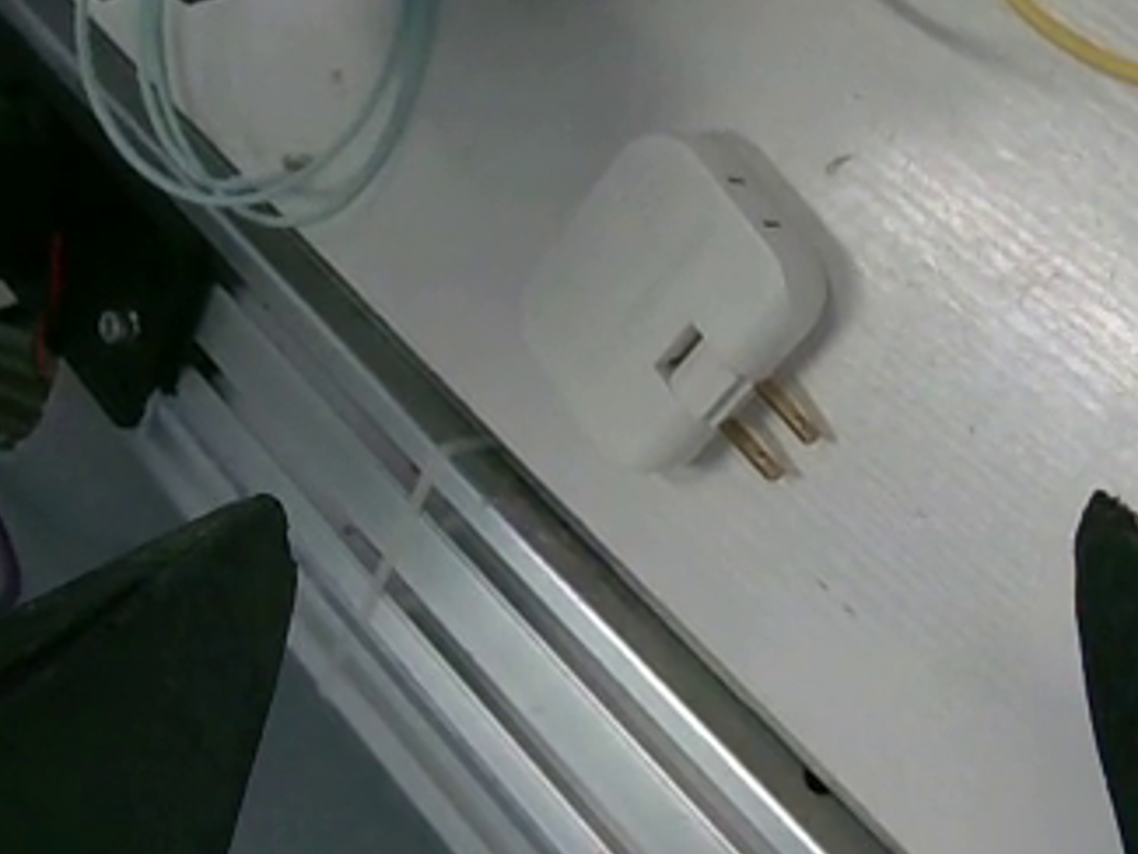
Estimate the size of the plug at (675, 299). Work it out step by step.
True size ≈ 7.1 cm
Endpoints: (671, 471), (680, 139)
Apparent size = √((680 − 671)² + (471 − 139)²) = 332 px
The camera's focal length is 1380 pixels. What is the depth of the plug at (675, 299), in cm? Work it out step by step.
Distance from the camera = focal length × true size / apparent size = 1380 × 7.1 / 332 = 29.5 cm
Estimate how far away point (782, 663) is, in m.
0.300
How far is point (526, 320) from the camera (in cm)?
31.8
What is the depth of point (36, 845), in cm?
9.6
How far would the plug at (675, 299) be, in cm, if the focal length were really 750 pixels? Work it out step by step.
Distance from the camera = focal length × true size / apparent size = 750 × 7.1 / 332 = 16.0 cm
